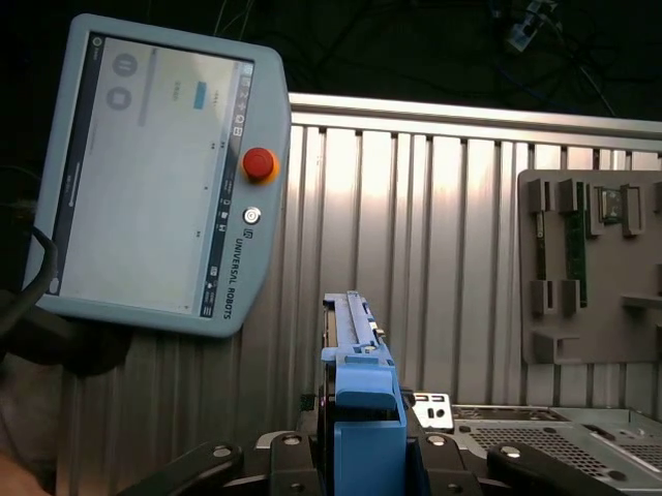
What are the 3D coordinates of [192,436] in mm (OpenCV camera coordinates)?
(-145, 193, 426)

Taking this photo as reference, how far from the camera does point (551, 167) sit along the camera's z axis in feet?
1.518

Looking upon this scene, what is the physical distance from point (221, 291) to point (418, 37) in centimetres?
122.5

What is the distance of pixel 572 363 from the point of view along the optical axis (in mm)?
451

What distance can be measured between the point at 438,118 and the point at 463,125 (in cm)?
3.1

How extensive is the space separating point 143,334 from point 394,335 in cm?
26.7

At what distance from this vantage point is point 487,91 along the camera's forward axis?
1.319 meters

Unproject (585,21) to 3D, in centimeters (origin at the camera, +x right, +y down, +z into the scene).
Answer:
(84.8, -77.4, 134.7)

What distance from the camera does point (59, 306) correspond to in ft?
1.272

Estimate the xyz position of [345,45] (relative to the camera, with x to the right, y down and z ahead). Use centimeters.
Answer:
(4.7, -65.8, 128.9)

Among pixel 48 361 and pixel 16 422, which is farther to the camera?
pixel 16 422

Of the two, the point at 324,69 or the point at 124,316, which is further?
the point at 324,69

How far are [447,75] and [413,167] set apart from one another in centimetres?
102.1

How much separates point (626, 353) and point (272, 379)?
0.397 m

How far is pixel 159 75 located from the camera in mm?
405

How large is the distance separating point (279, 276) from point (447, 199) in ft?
0.666

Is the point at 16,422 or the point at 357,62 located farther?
the point at 357,62

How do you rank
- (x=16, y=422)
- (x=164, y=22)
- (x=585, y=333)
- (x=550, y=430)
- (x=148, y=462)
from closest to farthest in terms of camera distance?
(x=550, y=430) → (x=148, y=462) → (x=585, y=333) → (x=16, y=422) → (x=164, y=22)

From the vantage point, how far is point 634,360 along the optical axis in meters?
0.458

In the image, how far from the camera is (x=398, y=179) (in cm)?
45.2

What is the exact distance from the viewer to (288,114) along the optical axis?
0.413 m

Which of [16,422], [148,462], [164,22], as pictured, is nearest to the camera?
[148,462]

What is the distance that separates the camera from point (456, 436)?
0.356 m
